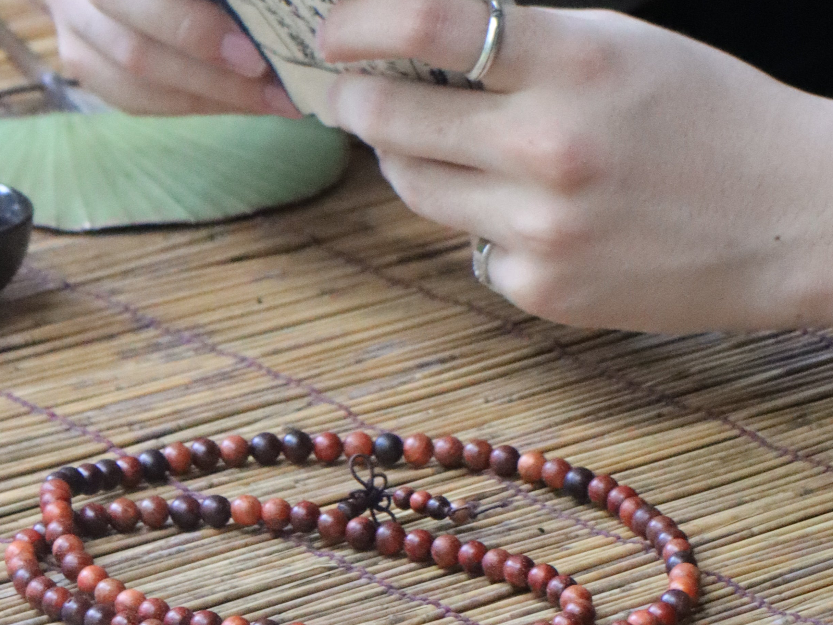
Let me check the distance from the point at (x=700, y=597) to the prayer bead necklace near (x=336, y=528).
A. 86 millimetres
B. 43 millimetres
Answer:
A. 86 millimetres
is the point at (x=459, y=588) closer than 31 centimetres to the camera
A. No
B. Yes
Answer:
A. No
